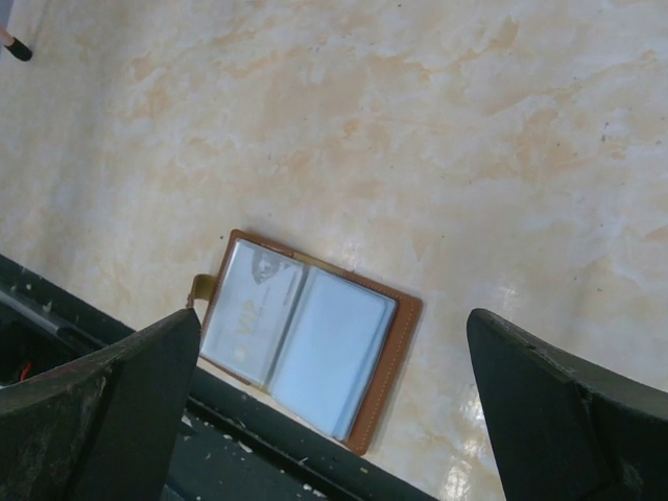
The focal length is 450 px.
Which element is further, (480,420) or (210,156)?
(210,156)

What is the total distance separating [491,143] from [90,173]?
0.41 metres

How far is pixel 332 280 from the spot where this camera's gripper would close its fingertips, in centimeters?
15.3

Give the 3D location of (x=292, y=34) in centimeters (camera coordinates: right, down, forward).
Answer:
(-3.2, -17.0, 35.6)

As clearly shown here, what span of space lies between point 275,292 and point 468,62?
0.20 metres

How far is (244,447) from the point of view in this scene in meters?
0.33

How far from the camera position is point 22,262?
529 mm

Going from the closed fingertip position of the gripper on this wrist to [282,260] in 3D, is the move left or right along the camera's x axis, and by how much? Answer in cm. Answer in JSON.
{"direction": "left", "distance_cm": 3.6}

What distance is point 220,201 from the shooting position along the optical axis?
37.5 cm

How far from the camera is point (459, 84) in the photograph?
0.922ft

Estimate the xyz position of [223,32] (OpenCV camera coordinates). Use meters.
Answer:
(-0.097, -0.191, 0.398)

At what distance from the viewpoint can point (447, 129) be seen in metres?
0.28

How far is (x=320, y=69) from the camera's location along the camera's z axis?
0.34 meters

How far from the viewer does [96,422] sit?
0.282ft

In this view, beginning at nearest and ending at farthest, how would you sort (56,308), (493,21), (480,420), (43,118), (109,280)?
1. (480,420)
2. (493,21)
3. (109,280)
4. (56,308)
5. (43,118)

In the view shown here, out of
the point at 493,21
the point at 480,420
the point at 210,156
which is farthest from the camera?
the point at 210,156

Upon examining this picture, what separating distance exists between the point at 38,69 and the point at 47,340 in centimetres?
33.9

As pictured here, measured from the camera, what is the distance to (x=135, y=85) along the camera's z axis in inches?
17.95

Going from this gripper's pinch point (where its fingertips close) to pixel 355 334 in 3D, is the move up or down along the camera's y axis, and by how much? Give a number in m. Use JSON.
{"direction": "down", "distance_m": 0.032}

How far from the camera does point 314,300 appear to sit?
30.6 cm

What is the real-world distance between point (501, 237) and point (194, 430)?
277 millimetres

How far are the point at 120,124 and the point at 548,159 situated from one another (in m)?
0.40

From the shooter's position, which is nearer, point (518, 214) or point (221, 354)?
point (518, 214)

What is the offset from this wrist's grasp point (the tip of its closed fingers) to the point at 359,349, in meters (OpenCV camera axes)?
(0.017, 0.041, 0.135)

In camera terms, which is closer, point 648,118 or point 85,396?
point 85,396

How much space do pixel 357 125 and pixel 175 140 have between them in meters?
0.19

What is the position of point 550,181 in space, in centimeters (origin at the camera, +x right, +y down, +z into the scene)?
(12.0, -3.9, 24.7)
